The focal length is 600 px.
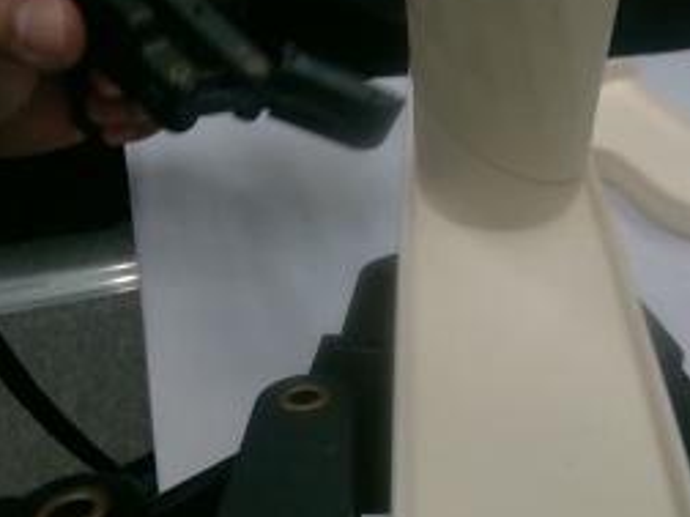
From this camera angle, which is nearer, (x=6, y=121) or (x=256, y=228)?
(x=6, y=121)

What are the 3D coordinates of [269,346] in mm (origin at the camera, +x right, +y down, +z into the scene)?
(-26, 32, 220)

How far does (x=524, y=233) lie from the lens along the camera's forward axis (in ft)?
0.294

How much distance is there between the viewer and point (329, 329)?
22.5cm

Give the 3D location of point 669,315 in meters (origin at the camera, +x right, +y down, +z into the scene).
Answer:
(0.130, 0.023, 0.222)

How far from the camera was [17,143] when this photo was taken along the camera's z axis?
0.807ft

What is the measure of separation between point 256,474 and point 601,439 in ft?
0.127

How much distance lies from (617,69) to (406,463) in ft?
1.296

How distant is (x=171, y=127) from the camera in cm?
18.3

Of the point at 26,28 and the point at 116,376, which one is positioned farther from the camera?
the point at 116,376

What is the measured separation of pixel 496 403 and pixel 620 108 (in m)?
0.354

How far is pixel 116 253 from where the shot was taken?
1.474 meters

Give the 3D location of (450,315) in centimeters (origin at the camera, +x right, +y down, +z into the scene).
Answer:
(1.5, 0.8, 8.1)

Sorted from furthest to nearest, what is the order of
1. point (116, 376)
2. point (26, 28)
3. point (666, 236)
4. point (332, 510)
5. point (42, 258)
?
1. point (42, 258)
2. point (116, 376)
3. point (666, 236)
4. point (26, 28)
5. point (332, 510)

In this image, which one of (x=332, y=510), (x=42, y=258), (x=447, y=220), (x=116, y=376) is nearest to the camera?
(x=332, y=510)

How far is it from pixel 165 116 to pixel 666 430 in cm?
15.8

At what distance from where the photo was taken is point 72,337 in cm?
130.0

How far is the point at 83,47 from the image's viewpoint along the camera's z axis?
184 mm

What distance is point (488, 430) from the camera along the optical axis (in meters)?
0.068

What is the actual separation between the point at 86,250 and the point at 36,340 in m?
0.262

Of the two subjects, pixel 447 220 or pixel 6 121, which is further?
pixel 6 121

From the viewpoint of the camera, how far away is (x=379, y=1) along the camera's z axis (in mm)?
249

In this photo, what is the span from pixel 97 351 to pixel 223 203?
1087 millimetres
